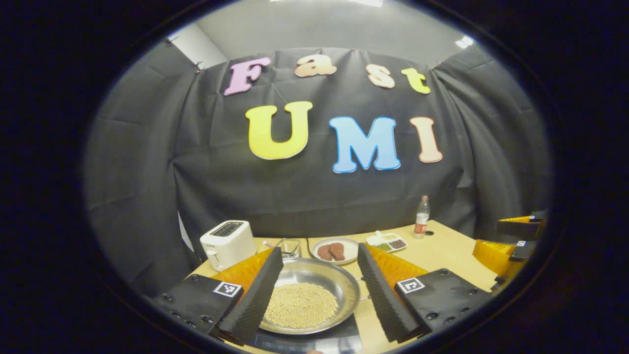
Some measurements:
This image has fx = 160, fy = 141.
**Which of pixel (232, 197) and pixel (217, 261) is the camera farther from?**
pixel (232, 197)

**Let me know the depth of pixel (220, 122). (Unit: cm) Number only.**
71.2

**Measure how far pixel (296, 164) and pixel (357, 108) are from each other. (Unit: cm) Number only.**
47.3

**How far into the scene is pixel (387, 135), counting from the camera? (Unit: cm) Number only.**
74.0

**How far away from the viewer does pixel (296, 164) sit? (Unit: cm) Number only.**
73.5

